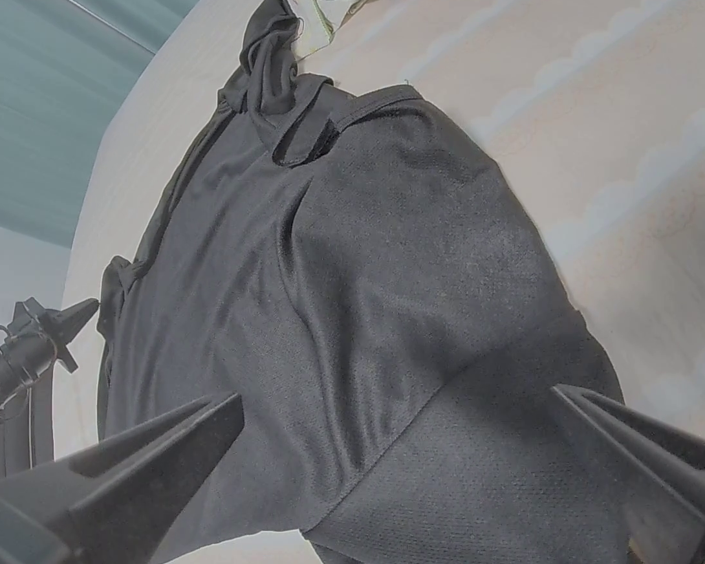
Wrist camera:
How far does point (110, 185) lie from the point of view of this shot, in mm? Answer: 711
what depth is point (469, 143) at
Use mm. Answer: 150
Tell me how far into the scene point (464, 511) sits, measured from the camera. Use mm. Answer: 120
